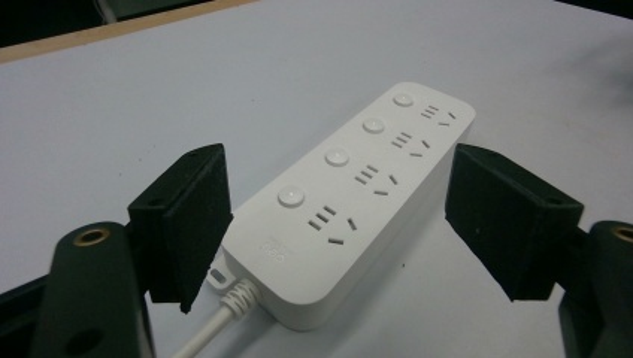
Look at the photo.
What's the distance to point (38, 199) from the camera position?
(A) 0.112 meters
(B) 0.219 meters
(B)
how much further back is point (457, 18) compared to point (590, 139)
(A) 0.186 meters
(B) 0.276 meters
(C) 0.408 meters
(A)
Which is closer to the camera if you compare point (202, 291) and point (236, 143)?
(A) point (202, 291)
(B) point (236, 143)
(A)
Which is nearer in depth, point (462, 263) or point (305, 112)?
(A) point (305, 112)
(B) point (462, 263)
(B)
